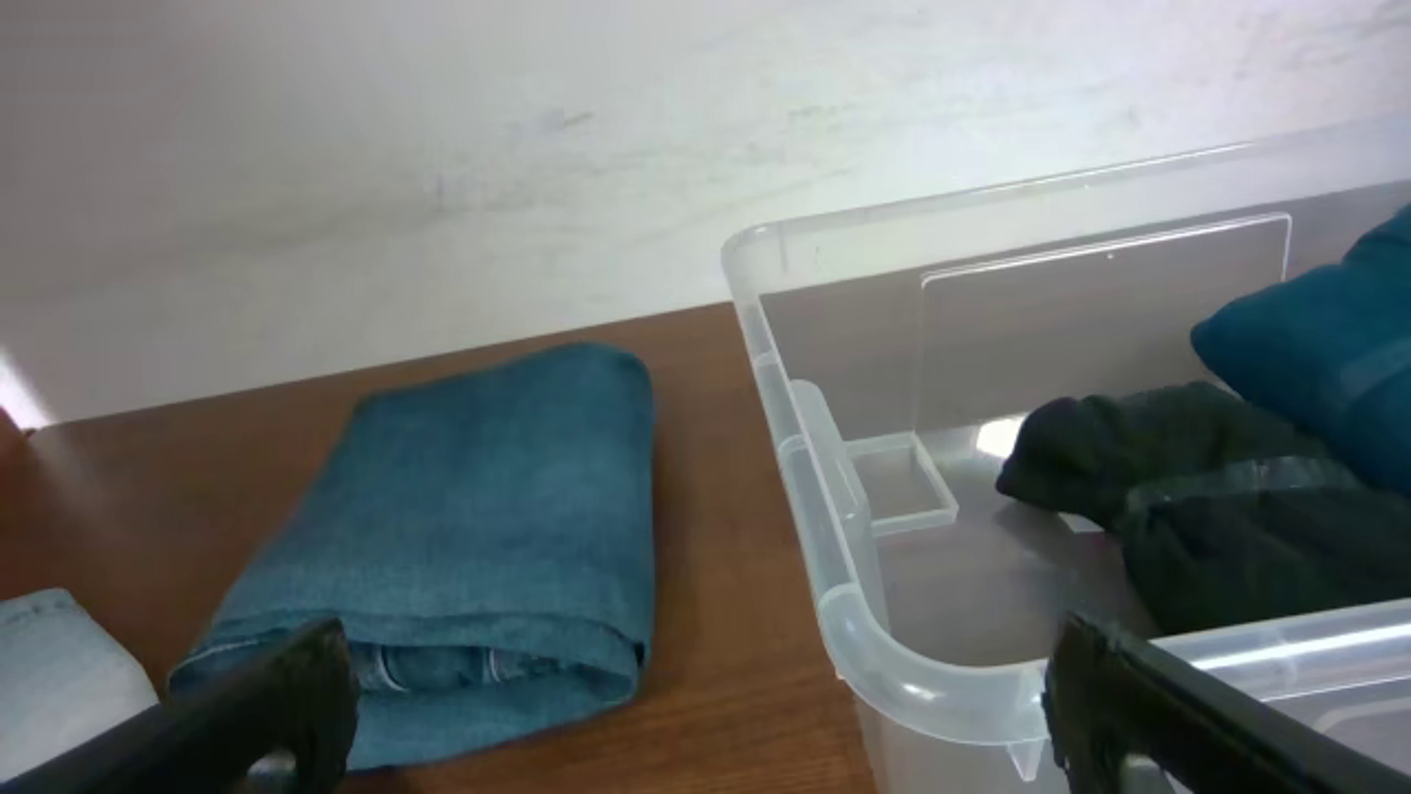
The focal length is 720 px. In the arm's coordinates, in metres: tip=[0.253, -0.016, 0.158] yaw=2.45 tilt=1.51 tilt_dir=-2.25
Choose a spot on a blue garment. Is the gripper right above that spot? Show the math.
Blue garment: at (464, 541)
Going straight down, the gripper lands: below the image
Gap right in the image ~ -0.127 m
Gap up in the image ~ 0.177 m
Image right, in the arm's axes = (cos(yaw), sin(yaw)) = (cos(2.45), sin(2.45)) = (-0.770, 0.638)
Image up, in the arm's axes = (-sin(yaw), cos(yaw)) = (-0.638, -0.770)
Move = gap right * image right + gap up * image up = -0.127 * (-0.770, 0.638) + 0.177 * (-0.638, -0.770) = (-0.015, -0.217) m
New position = tip + move = (0.253, -0.016) + (-0.015, -0.217) = (0.238, -0.233) m
Length of the move = sqrt((-0.015)**2 + (-0.217)**2) = 0.218 m
Lined up (within 0.02 m)? 0.218 >= 0.02, so no
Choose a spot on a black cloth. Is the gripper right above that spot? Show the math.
Black cloth: at (1262, 539)
Going straight down, the gripper lands: below the image
Gap right in the image ~ 0.184 m
Gap up in the image ~ 0.132 m
Image right, in the arm's axes = (cos(yaw), sin(yaw)) = (cos(2.45), sin(2.45)) = (-0.770, 0.638)
Image up, in the arm's axes = (-sin(yaw), cos(yaw)) = (-0.638, -0.770)
Move = gap right * image right + gap up * image up = 0.184 * (-0.770, 0.638) + 0.132 * (-0.638, -0.770) = (-0.226, 0.016) m
New position = tip + move = (0.253, -0.016) + (-0.226, 0.016) = (0.027, 0.000) m
Length of the move = sqrt((-0.226)**2 + 0.016**2) = 0.227 m
Lined up (within 0.02 m)? 0.227 >= 0.02, so no
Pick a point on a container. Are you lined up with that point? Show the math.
Container: at (942, 309)
Going straight down, the gripper lands: below the image
Gap right in the image ~ 0.110 m
Gap up in the image ~ 0.282 m
Image right, in the arm's axes = (cos(yaw), sin(yaw)) = (cos(2.45), sin(2.45)) = (-0.770, 0.638)
Image up, in the arm's axes = (-sin(yaw), cos(yaw)) = (-0.638, -0.770)
Move = gap right * image right + gap up * image up = 0.110 * (-0.770, 0.638) + 0.282 * (-0.638, -0.770) = (-0.265, -0.147) m
New position = tip + move = (0.253, -0.016) + (-0.265, -0.147) = (-0.012, -0.163) m
Length of the move = sqrt((-0.265)**2 + (-0.147)**2) = 0.303 m
Lined up (within 0.02 m)? 0.303 >= 0.02, so no
